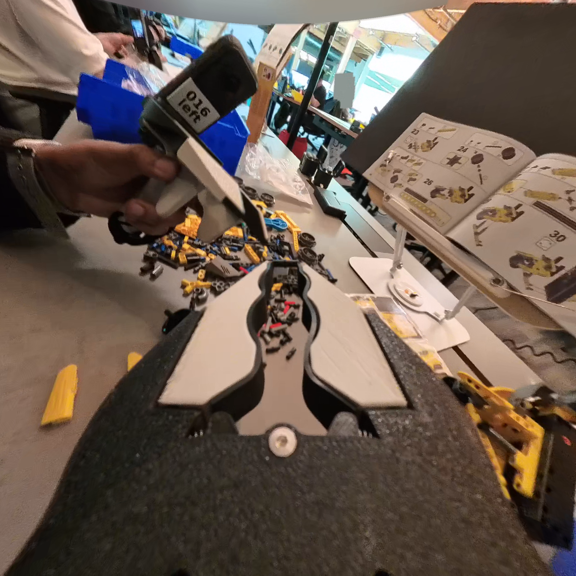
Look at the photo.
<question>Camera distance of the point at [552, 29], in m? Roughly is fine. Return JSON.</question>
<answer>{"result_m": 0.30}</answer>
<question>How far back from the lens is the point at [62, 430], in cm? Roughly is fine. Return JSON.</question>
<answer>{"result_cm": 16}</answer>
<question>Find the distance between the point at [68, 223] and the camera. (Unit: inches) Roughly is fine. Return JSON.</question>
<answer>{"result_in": 10}</answer>
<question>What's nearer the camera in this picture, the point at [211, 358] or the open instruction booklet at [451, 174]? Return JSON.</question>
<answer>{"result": "point at [211, 358]"}</answer>
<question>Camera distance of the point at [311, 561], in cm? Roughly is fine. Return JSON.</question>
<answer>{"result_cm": 4}</answer>
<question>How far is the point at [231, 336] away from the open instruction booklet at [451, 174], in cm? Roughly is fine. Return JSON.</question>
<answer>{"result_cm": 39}</answer>
